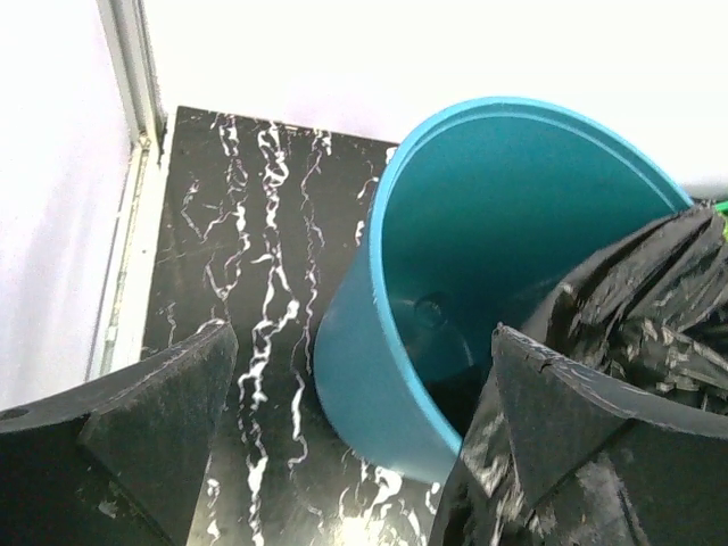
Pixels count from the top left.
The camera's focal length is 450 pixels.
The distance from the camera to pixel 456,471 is 181 millimetres.
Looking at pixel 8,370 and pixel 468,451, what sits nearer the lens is pixel 468,451.
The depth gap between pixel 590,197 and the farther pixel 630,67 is 173 millimetres.
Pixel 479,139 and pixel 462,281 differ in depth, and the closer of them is pixel 479,139.
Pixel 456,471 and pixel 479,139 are 202 millimetres apart.
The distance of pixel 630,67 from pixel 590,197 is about 283 millimetres.
